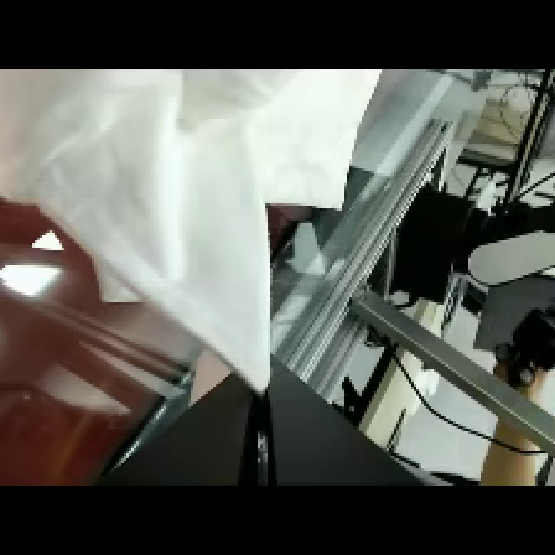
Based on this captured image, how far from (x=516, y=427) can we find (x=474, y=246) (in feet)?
0.848

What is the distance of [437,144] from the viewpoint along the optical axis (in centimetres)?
80.7

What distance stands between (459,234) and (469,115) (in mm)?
389

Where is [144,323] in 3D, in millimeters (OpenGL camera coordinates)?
(-62, -20, -326)

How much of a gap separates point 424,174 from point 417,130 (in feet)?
0.207

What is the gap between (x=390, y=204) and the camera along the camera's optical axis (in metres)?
0.718

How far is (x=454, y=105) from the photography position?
2.888 ft

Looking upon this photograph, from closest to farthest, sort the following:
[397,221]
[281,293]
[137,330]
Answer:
[137,330] → [281,293] → [397,221]

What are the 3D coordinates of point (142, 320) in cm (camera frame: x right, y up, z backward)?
(-6.3, -1.9, -32.3)

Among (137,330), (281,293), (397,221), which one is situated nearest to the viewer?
(137,330)

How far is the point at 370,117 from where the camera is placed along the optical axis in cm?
59.0

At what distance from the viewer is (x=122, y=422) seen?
0.341 meters

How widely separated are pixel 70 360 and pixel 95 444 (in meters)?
0.067

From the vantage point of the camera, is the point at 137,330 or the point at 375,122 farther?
the point at 375,122

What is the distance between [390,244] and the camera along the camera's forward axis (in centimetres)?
72.6

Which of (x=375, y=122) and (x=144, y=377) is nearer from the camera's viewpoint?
(x=144, y=377)

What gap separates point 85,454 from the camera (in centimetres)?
31.9

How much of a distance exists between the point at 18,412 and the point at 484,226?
608mm

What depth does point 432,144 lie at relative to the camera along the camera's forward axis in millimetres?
805

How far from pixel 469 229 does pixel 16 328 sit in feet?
1.980

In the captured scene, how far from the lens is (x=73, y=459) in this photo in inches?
12.24

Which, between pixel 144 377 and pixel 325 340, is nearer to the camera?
pixel 144 377

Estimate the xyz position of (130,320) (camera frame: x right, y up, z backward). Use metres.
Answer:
(-0.068, -0.018, -0.313)
